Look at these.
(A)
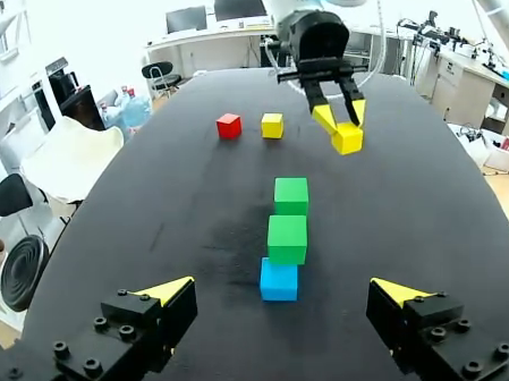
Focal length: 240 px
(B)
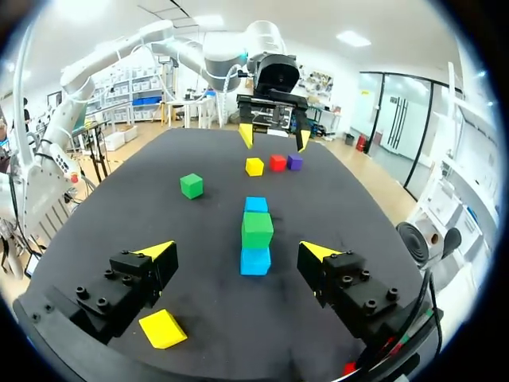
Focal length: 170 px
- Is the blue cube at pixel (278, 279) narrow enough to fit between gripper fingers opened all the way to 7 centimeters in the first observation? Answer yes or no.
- yes
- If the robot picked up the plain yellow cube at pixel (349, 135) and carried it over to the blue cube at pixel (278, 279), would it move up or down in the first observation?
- down
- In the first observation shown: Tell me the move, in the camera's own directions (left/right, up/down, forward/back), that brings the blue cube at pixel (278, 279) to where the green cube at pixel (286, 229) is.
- right 0.6 centimeters, then up 4.2 centimeters, then forward 0.2 centimeters
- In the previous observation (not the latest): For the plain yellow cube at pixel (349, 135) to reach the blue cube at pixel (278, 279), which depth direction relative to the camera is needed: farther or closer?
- closer
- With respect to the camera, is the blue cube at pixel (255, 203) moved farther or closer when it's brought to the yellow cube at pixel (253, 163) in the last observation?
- farther
